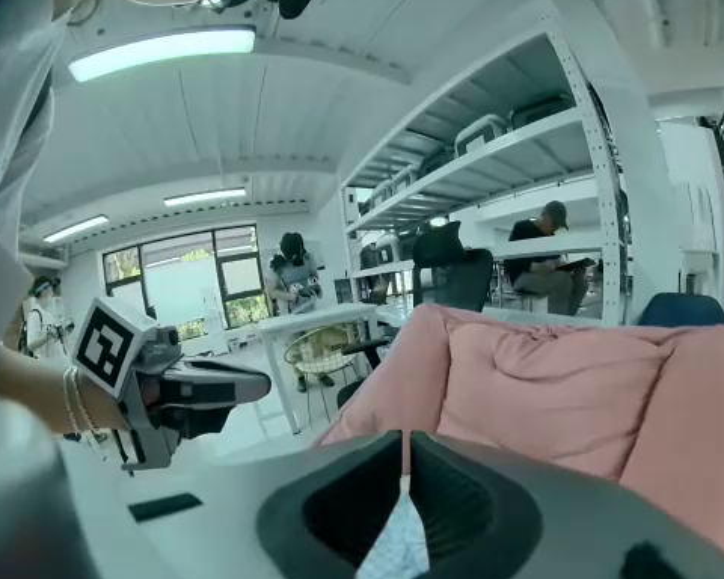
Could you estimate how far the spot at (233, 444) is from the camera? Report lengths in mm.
1461 mm.
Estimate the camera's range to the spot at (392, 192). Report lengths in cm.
159.6 cm.
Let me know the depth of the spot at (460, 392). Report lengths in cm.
37.6 cm.
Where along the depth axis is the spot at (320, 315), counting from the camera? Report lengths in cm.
157.7 cm.
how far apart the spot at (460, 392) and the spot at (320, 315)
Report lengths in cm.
129.1 cm.
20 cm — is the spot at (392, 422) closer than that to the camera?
No.
